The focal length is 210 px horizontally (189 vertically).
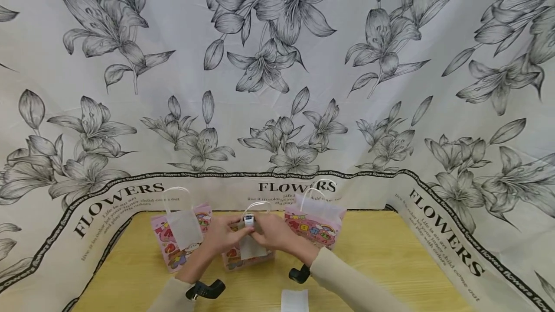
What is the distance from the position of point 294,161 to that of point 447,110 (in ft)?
1.50

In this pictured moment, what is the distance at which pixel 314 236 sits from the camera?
1.839ft

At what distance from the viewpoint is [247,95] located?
547 mm

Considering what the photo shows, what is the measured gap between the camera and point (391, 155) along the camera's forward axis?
0.68 metres

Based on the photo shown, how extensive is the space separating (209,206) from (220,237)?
123 millimetres

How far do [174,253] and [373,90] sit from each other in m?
0.73

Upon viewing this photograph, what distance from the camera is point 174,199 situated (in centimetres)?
74.7

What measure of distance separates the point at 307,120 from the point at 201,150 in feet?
1.07

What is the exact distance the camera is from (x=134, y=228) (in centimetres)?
72.3

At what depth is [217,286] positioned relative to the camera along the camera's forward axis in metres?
0.43

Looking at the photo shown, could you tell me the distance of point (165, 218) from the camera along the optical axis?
0.53 meters

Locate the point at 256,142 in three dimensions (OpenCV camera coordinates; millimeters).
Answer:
(-39, -45, 634)

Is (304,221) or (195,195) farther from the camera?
(195,195)

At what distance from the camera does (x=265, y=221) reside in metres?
0.49

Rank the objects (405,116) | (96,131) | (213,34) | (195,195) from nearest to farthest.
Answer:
1. (213,34)
2. (96,131)
3. (405,116)
4. (195,195)

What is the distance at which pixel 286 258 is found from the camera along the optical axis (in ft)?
2.02

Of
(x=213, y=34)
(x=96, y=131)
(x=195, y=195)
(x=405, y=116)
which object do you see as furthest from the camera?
(x=195, y=195)

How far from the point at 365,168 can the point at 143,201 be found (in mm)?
780

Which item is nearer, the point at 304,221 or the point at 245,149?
the point at 304,221

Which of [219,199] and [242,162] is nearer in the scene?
[242,162]

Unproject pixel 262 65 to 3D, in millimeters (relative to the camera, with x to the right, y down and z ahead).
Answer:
(-16, -242, 505)

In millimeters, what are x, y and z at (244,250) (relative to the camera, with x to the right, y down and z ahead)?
(-65, 281, 559)

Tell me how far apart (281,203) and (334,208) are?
25.1 centimetres
